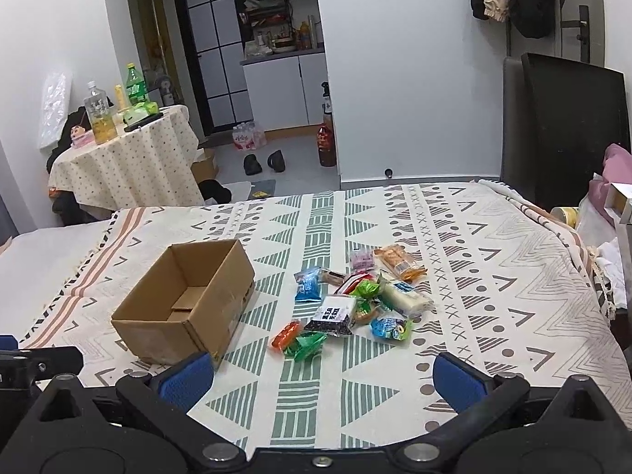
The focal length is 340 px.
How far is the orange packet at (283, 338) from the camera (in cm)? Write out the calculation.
True span ~ 5.5 cm
Opposite edges: (274, 350), (298, 321)
Apparent span = sqrt((298 - 274)**2 + (350 - 321)**2) = 38 px
Distance from the camera = focal length * true span / apparent span = 340 * 5.5 / 38 = 49.2 cm
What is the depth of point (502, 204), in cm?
66.4
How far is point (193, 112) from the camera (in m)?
3.195
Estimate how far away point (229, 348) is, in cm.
50.0
